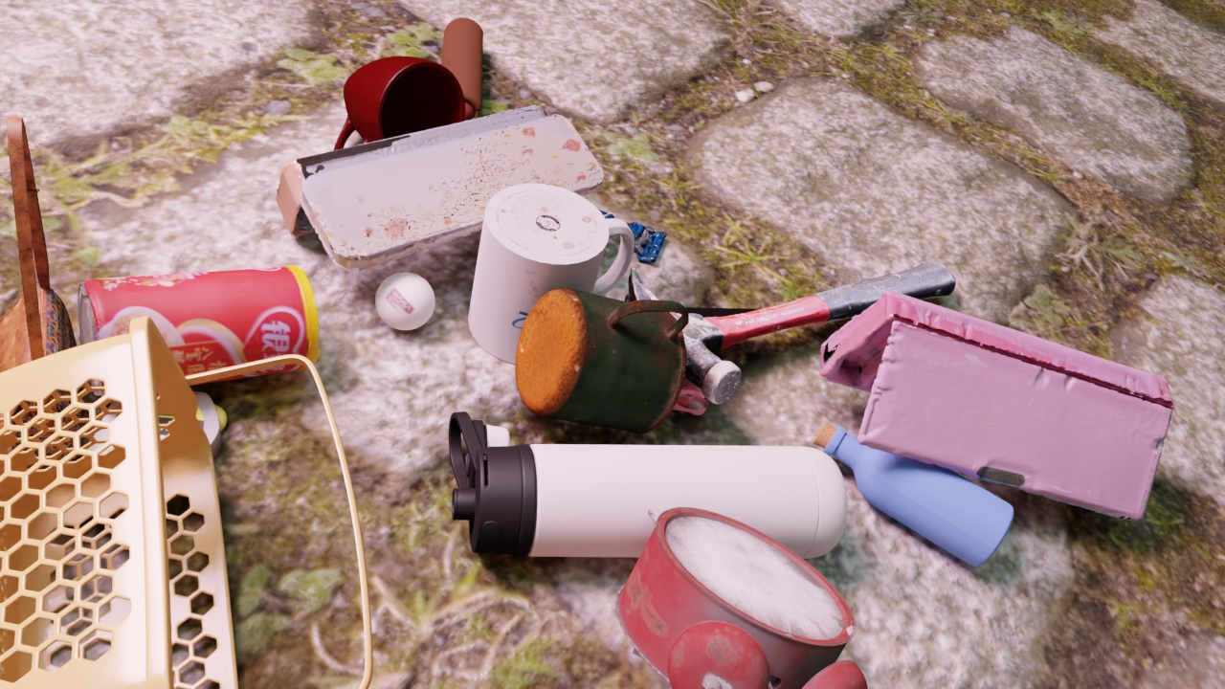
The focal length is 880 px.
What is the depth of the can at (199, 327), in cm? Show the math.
Edge pixels: (80, 330), (317, 315)
Physical size across the view ≈ 14.1 cm
Apparent size = √((317 - 80)² + (330 - 315)²) = 237 px
Depth = focal length × physical size / apparent size = 880 × 14.1 / 237 = 52.4 cm
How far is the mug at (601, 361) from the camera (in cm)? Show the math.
Edge pixels: (515, 361), (685, 361)
Physical size across the view ≈ 10.7 cm
Apparent size = 685 - 515 = 170 px
Depth = focal length × physical size / apparent size = 880 × 10.7 / 170 = 55.4 cm
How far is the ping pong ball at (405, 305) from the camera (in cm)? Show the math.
Edge pixels: (374, 301), (435, 301)
Physical size across the view ≈ 4.2 cm
Apparent size = 435 - 374 = 61 px
Depth = focal length × physical size / apparent size = 880 × 4.2 / 61 = 60.6 cm
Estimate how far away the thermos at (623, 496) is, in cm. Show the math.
Edge pixels: (454, 480), (846, 521)
Physical size across the view ≈ 23.9 cm
Apparent size = √((846 - 454)² + (521 - 480)²) = 394 px
Depth = focal length × physical size / apparent size = 880 × 23.9 / 394 = 53.4 cm
